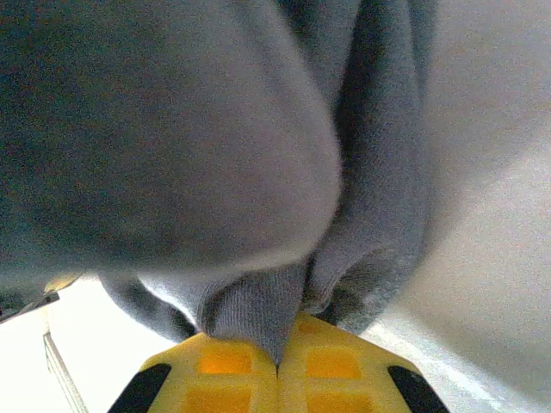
Query: What's the depth of pixel (x=266, y=350) in this frame? Tell me briefly.
Result: The range from the camera to pixel (x=266, y=350) is 69 mm.
Query: How far is pixel (x=512, y=311) from me, looking through this camera? Tell me briefly.
Result: Looking through the camera, pixel (x=512, y=311) is about 75 mm away.
Query: depth from camera for pixel (x=276, y=108)
Tell me briefly.
Result: The range from the camera to pixel (x=276, y=108) is 86 mm.
